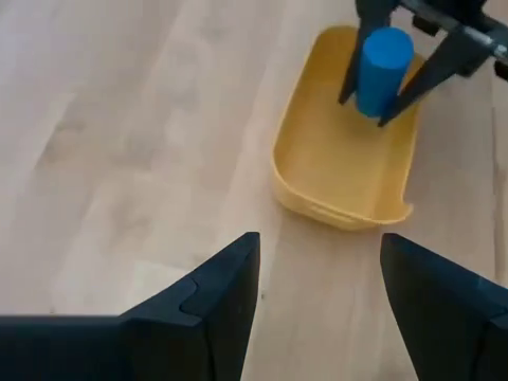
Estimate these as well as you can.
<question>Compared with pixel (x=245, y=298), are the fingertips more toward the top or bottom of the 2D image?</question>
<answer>top</answer>
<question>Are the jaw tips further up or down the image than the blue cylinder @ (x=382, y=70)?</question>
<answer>down</answer>
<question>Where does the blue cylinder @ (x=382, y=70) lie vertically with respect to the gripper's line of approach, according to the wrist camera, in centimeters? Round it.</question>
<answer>up 6 cm</answer>
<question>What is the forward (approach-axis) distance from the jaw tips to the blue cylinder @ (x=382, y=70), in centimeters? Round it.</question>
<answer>13 cm</answer>
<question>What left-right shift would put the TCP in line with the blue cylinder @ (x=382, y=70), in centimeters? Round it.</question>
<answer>right 5 cm</answer>
